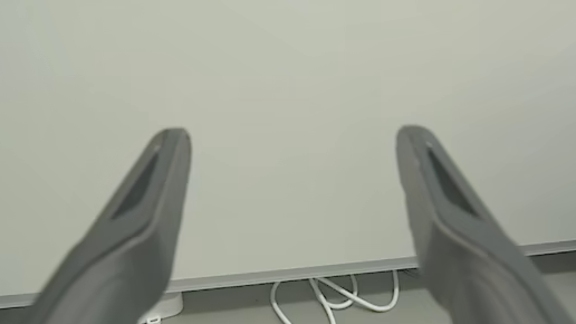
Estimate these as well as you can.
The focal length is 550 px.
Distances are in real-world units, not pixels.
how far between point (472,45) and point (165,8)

37.5 centimetres.

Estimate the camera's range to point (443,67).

67.5 centimetres.

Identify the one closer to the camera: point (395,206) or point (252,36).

Point (252,36).

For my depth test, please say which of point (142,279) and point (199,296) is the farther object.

Point (199,296).

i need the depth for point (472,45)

66.5 centimetres.

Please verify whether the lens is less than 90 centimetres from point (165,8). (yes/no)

Yes.

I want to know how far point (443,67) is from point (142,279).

64.3 centimetres.

